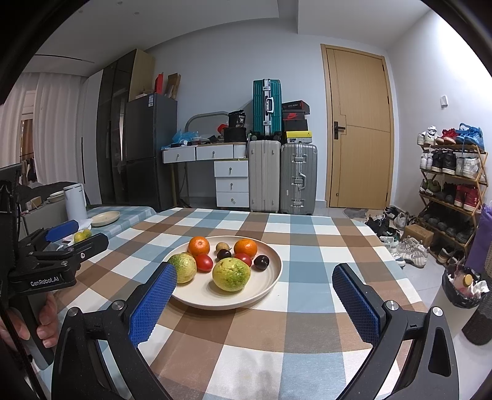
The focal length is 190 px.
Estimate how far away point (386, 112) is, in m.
2.038
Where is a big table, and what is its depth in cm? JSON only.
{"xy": [276, 353], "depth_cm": 15.8}
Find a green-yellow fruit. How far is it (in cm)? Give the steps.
Position in the image: (231, 274)
Edges: (215, 263), (245, 285)
Apparent size = √((245 − 215)² + (285 − 263)²) = 37 px
Physical size ≈ 5.1 cm
Distance = focal length × physical size / apparent size = 190 × 5.1 / 37 = 26.2 cm
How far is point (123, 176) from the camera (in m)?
2.117
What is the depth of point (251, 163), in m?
1.900
